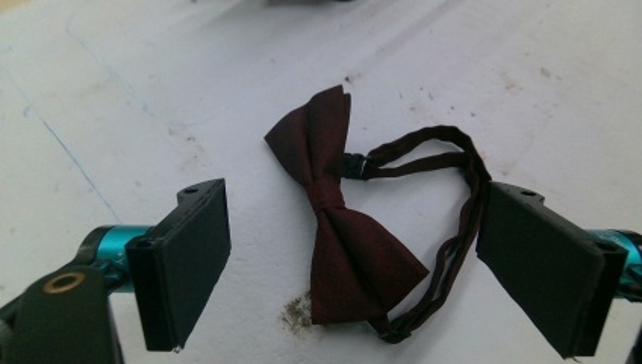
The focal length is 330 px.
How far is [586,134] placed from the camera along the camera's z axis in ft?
0.708

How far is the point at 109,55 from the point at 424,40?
0.241 metres

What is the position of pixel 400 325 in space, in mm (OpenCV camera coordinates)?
(38, 69, 158)

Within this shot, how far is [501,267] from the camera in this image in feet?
0.300

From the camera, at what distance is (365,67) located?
242 millimetres

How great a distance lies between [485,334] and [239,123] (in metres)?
0.184

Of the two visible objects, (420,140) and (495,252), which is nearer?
(495,252)

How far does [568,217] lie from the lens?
0.617ft

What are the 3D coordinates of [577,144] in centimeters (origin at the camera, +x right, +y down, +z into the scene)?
(16.7, -2.4, 21.2)

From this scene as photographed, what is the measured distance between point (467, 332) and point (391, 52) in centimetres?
19.5

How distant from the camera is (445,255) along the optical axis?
0.576ft

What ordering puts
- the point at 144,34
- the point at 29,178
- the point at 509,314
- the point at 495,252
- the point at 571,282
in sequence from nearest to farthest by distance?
1. the point at 571,282
2. the point at 495,252
3. the point at 509,314
4. the point at 29,178
5. the point at 144,34

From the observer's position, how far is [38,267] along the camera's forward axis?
172mm

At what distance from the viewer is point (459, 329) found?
160 mm

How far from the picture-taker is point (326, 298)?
0.510 ft

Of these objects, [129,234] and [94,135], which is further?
[94,135]

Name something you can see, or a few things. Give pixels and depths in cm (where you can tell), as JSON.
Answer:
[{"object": "counter", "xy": [153, 91], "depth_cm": 22.9}, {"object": "bow tie", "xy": [341, 220]}]

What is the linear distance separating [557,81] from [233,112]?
23.3cm
